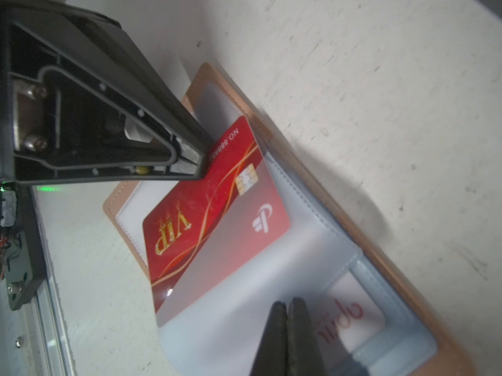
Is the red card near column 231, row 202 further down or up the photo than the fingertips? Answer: up
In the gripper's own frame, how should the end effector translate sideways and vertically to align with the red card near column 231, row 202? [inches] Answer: 0.8 inches to the left, then 1.0 inches up
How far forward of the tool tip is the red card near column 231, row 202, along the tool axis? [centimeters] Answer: approx. 3.1 centimeters
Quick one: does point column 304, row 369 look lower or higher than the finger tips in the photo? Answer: lower
